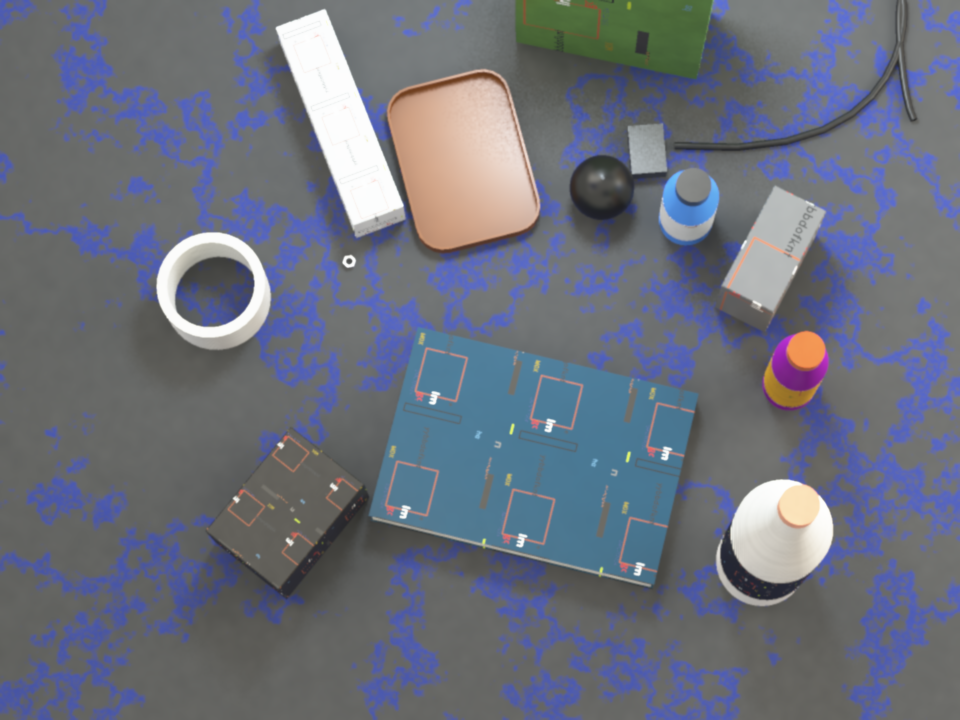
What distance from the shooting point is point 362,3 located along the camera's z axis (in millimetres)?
2152

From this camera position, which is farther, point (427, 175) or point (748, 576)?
point (427, 175)

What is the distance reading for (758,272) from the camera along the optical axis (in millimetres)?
2012

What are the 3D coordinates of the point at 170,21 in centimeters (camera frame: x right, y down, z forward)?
(-27.9, -30.5, 215.2)

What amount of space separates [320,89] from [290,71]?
0.199 feet

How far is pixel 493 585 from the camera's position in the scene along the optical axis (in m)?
2.034

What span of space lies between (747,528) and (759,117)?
45.1 centimetres

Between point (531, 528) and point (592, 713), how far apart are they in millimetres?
163

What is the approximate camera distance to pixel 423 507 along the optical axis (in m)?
2.023

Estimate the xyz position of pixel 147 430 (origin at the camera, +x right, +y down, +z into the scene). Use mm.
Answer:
(-288, 61, 2070)

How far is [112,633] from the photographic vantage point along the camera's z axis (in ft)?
6.665

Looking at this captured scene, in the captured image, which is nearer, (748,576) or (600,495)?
(748,576)

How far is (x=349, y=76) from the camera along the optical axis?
2094mm

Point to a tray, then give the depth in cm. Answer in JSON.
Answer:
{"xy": [463, 161], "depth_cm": 211.4}

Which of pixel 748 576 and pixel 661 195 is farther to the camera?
pixel 661 195

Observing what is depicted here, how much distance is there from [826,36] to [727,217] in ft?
0.628

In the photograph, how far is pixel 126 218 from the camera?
83.16 inches

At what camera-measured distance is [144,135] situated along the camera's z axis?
6.985ft
